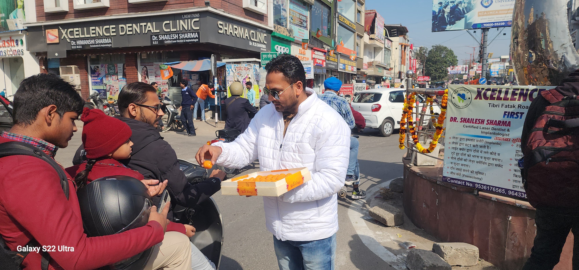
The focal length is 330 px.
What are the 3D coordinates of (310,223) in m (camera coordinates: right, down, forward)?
(0.13, 0.56, 2.08)

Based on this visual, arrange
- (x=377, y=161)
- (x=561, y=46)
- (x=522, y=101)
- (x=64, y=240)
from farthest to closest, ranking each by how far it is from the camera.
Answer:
1. (x=377, y=161)
2. (x=561, y=46)
3. (x=522, y=101)
4. (x=64, y=240)

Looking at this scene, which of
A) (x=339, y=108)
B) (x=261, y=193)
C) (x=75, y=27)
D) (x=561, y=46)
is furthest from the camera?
(x=75, y=27)

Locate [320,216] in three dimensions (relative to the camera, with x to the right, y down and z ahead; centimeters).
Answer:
(20, 52, 211)

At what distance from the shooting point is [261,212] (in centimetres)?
485

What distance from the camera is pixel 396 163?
7973 mm

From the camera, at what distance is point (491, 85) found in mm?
3365

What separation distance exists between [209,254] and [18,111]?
5.62 ft

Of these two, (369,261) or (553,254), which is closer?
(553,254)

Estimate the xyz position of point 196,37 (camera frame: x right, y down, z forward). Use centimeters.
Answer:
(-380, -400, 1355)

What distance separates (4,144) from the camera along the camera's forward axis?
1317 millimetres

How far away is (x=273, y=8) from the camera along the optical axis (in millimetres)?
17734

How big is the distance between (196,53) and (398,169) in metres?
10.7

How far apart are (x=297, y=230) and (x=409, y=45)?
7146 centimetres

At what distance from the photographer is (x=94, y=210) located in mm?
1465

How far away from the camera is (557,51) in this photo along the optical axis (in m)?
3.67

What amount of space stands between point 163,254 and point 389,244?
2.86 meters

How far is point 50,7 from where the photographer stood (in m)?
15.6

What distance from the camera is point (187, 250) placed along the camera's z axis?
196 cm

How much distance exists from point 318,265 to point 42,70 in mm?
20107

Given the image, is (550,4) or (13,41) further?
(13,41)

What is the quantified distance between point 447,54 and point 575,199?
8342cm

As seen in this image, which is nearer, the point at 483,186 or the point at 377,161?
the point at 483,186
